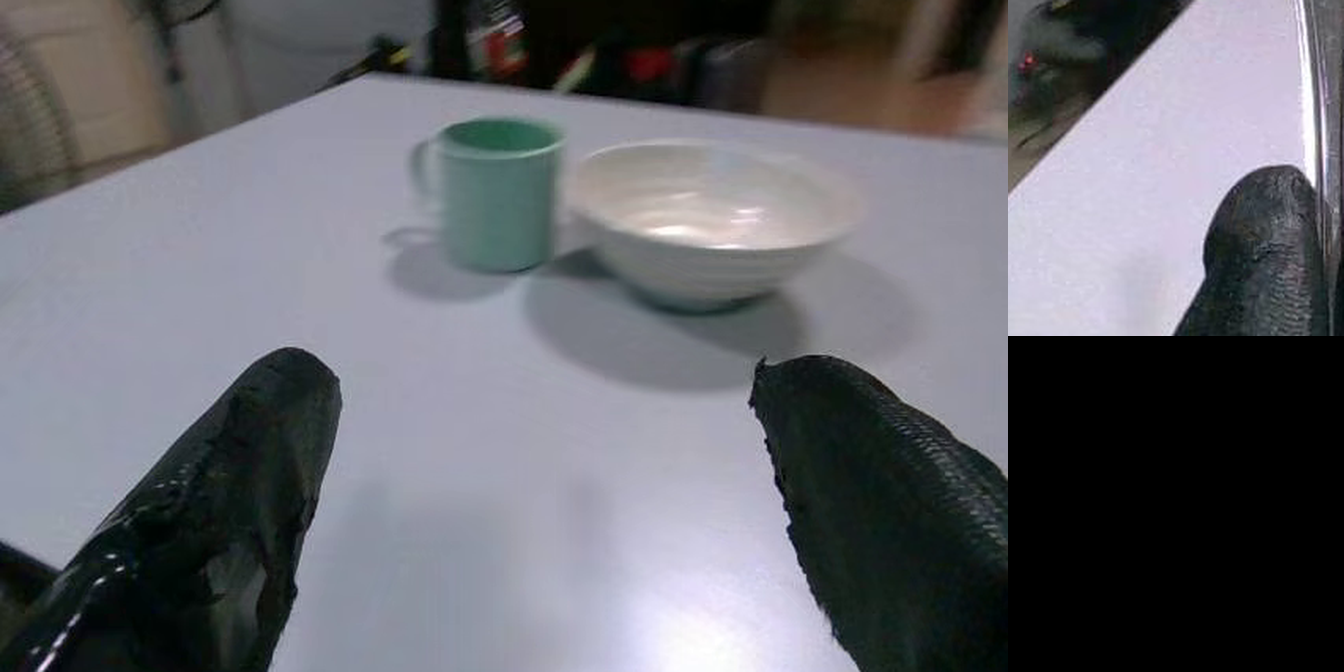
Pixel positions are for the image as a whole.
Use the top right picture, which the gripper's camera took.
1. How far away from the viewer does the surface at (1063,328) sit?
Its depth is about 34.9cm.
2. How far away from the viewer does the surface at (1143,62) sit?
Its depth is about 66.7cm.
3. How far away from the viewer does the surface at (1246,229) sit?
Its depth is about 7.8cm.
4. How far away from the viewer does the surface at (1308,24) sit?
Its depth is about 10.1cm.
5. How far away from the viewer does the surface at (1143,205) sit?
Its depth is about 43.5cm.
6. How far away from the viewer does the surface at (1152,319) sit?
Its depth is about 34.2cm.
